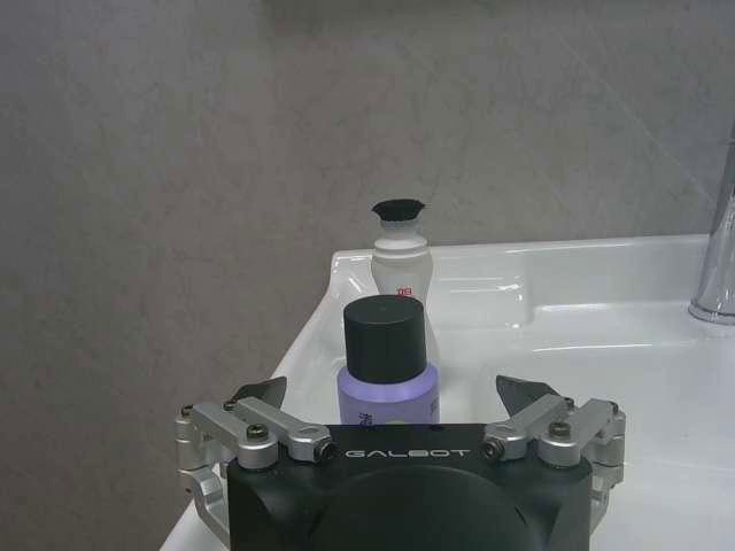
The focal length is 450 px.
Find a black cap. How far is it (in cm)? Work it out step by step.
Position in the image: (386, 366)
Opposite edges: (346, 341), (424, 337)
Span in pixels = √((424 − 346)² + (341 − 337)²) = 78 px
True span ≈ 3.0 cm
Distance = focal length × true span / span in pixels = 450 × 3.0 / 78 = 17.3 cm
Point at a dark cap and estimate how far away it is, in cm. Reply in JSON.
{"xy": [399, 210], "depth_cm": 28.7}
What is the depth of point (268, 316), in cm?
54.1
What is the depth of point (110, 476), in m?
0.65
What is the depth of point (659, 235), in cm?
46.2
